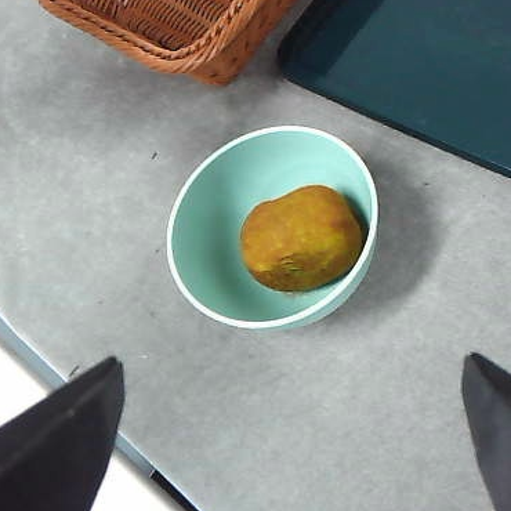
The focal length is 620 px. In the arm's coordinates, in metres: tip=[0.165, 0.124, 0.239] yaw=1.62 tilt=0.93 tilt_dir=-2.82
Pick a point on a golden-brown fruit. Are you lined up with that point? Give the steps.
Golden-brown fruit: at (301, 238)
Spot straight below the gripper: (439, 498)
Gap right in the image ≈ -0.053 m
Gap up in the image ≈ 0.125 m
Image right, in the arm's axes = (cos(yaw), sin(yaw)) = (cos(1.62), sin(1.62)) = (-0.049, 0.999)
Image up, in the arm's axes = (-sin(yaw), cos(yaw)) = (-0.999, -0.049)
Move = gap right × image right + gap up × image up = -0.053 × (-0.049, 0.999) + 0.125 × (-0.999, -0.049) = (-0.122, -0.059) m
Goal = tip + move = (0.165, 0.124) + (-0.122, -0.059) = (0.043, 0.065) m
Distance to move = √((-0.122)² + (-0.059)²) = 0.136 m
Lined up (within 0.02 m)? 0.136 ≥ 0.02, so no
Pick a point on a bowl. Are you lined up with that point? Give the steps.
Bowl: at (202, 242)
Spot straight below the gripper: (439, 498)
Gap right in the image ≈ -0.117 m
Gap up in the image ≈ 0.136 m
Image right, in the arm's axes = (cos(yaw), sin(yaw)) = (cos(1.62), sin(1.62)) = (-0.049, 0.999)
Image up, in the arm's axes = (-sin(yaw), cos(yaw)) = (-0.999, -0.049)
Move = gap right × image right + gap up × image up = -0.117 × (-0.049, 0.999) + 0.136 × (-0.999, -0.049) = (-0.130, -0.124) m
Goal = tip + move = (0.165, 0.124) + (-0.130, -0.124) = (0.035, 0.000) m
Distance to move = √((-0.130)² + (-0.124)²) = 0.180 m
Lined up (within 0.02 m)? 0.180 ≥ 0.02, so no
